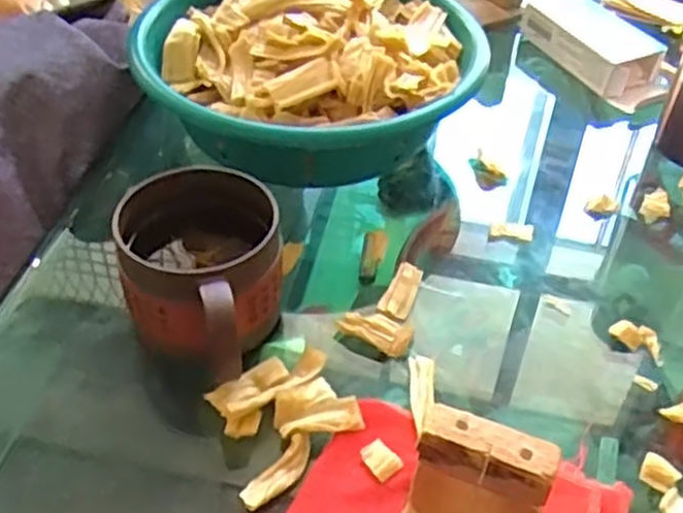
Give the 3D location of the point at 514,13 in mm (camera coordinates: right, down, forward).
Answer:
(175, -245, 802)

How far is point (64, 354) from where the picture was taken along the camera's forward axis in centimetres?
48.5

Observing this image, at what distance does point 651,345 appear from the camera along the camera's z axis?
50.0cm

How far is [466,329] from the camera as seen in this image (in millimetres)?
863

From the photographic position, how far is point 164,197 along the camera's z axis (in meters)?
0.489

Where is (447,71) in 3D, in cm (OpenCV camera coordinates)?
(8.0, -14.0, 60.1)

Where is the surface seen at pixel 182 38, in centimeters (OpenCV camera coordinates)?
(-12.3, -16.9, 61.9)

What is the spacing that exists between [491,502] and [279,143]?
281 mm

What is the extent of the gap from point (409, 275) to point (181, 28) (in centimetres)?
27.2

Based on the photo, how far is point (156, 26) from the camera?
2.039ft

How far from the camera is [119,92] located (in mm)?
660

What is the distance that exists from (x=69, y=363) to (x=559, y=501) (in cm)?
29.3

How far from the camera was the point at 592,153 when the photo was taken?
1.133m

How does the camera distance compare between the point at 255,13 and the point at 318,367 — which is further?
the point at 255,13

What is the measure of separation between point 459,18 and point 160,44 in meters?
0.236

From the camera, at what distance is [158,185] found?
0.482 m

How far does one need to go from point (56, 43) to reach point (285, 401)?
1.217 feet

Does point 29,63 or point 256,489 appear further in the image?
point 29,63

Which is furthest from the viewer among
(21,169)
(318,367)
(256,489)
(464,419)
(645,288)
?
(645,288)

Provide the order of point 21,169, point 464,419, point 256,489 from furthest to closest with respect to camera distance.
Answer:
point 21,169
point 256,489
point 464,419

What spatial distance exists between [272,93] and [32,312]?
0.698 feet

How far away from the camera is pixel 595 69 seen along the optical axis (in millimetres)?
717
